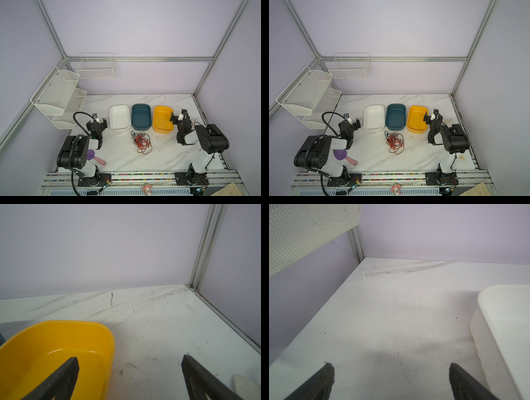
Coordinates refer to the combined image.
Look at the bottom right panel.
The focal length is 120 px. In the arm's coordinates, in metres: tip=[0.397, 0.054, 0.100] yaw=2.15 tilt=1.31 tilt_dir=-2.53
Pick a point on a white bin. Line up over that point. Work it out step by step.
White bin: at (484, 314)
Spot straight below the gripper: (397, 397)
Gap right in the picture ≈ 0.112 m
Gap up in the picture ≈ 0.060 m
Picture right, in the arm's axes = (cos(yaw), sin(yaw)) = (cos(2.15), sin(2.15)) = (-0.547, 0.837)
Picture up, in the arm's axes = (-sin(yaw), cos(yaw)) = (-0.837, -0.547)
Move = gap right × picture right + gap up × picture up = 0.112 × (-0.547, 0.837) + 0.060 × (-0.837, -0.547) = (-0.111, 0.061) m
Target = tip + move = (0.397, 0.054) + (-0.111, 0.061) = (0.286, 0.115) m
Length of the move = √((-0.111)² + 0.061²) = 0.127 m
Lined up before moving (within 0.02 m)? 0.127 ≥ 0.02, so no
